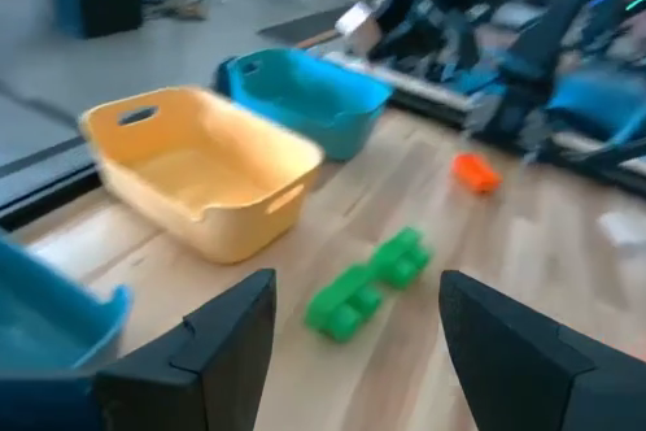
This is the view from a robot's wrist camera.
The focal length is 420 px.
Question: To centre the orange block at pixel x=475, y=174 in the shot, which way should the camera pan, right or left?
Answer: right

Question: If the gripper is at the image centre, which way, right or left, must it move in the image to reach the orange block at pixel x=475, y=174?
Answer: right

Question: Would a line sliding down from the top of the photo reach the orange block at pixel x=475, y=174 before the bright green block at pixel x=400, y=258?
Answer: yes

